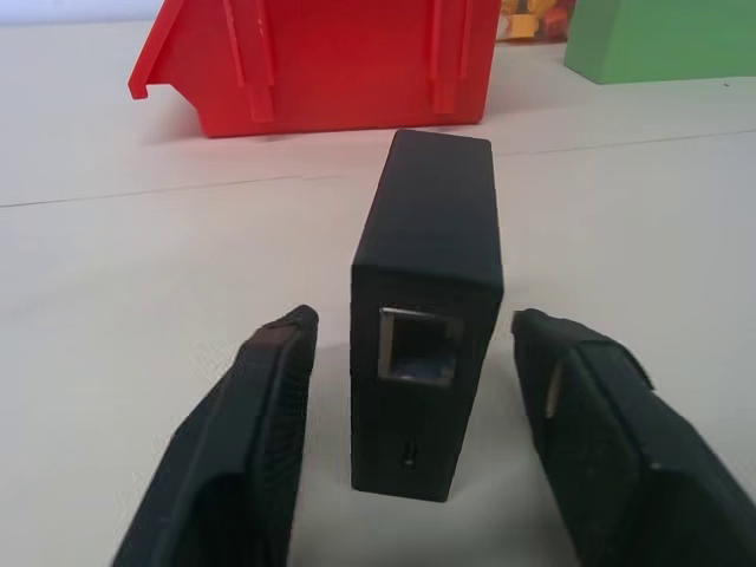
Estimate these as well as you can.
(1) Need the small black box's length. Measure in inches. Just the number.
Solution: 3.2
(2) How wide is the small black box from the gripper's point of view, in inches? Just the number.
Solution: 0.9
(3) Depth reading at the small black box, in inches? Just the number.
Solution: 2.7
